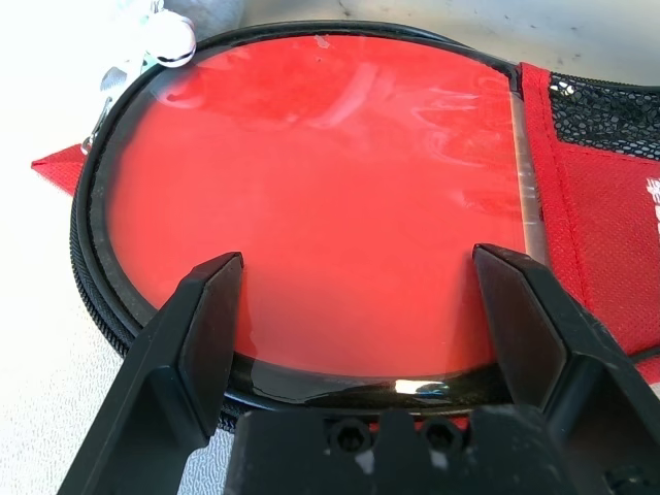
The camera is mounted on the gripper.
Where along the depth axis is the ping-pong paddle near (330,175), counting from the camera?
[A] 0.067 m [B] 0.140 m [C] 0.295 m [D] 0.619 m
B
What is the distance between the camera and pixel (152,117)?
[A] 0.032 m [B] 0.153 m [C] 0.332 m [D] 0.070 m
B
How far away from the viewer does pixel (505,319) sit?
[A] 0.058 m [B] 0.020 m [C] 0.098 m [D] 0.034 m
C
